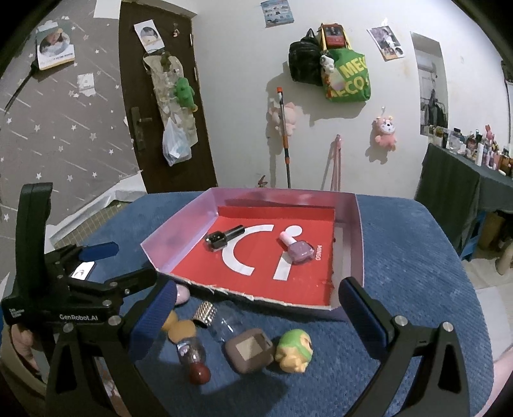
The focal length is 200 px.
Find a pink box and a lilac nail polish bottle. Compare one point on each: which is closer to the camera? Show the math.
Pink box: pixel (168, 245), depth ≈ 33.2 cm
Lilac nail polish bottle: pixel (300, 251), depth ≈ 29.6 cm
Compare the depths: 29.6 < 33.2
Answer: lilac nail polish bottle
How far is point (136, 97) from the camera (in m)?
0.784
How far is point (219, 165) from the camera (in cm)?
169.5
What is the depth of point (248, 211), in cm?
42.0
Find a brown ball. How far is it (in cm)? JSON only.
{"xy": [184, 329], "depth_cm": 20.0}
